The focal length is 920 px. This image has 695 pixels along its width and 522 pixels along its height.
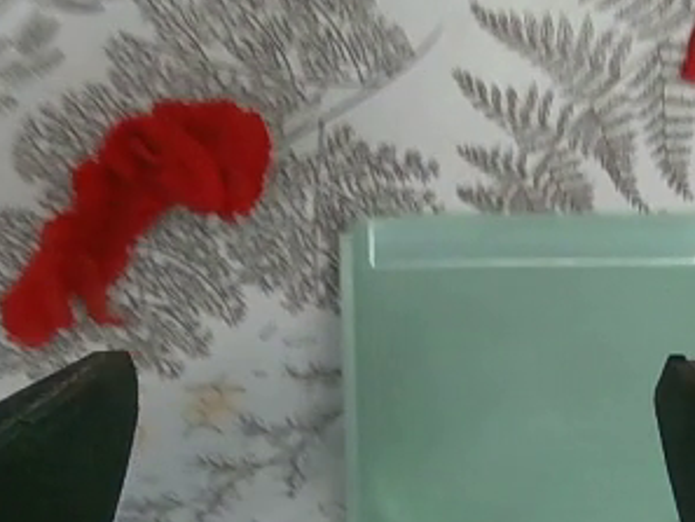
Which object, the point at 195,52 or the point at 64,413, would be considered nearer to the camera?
the point at 64,413

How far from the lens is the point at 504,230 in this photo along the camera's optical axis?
0.26m

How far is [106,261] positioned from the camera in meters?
0.25

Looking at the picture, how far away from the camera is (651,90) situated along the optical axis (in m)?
0.24

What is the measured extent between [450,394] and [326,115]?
0.313 feet

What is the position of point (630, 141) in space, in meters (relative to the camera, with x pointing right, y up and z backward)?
(0.078, 0.033, -0.248)

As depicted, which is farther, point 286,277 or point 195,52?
point 286,277

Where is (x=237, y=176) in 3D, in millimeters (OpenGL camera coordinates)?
(-26, 20, -226)

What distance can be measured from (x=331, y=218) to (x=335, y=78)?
40 millimetres

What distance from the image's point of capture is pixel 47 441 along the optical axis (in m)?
0.12

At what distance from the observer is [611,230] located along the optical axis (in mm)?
259

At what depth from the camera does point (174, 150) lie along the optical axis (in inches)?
8.85

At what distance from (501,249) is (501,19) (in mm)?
65

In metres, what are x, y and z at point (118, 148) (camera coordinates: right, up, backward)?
(-0.056, 0.028, -0.229)

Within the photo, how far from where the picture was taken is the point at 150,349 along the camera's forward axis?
27.5 cm

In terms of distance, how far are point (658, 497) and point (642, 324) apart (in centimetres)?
6.8

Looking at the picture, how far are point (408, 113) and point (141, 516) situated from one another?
6.20 inches

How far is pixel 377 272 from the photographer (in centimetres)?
26.3

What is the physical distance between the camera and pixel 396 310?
0.882ft

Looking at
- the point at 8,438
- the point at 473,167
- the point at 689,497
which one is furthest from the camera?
the point at 473,167

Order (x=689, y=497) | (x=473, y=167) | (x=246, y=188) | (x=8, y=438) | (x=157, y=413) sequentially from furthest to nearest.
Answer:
(x=157, y=413)
(x=473, y=167)
(x=246, y=188)
(x=689, y=497)
(x=8, y=438)

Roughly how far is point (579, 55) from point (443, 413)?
4.56 inches

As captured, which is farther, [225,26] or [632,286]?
[632,286]
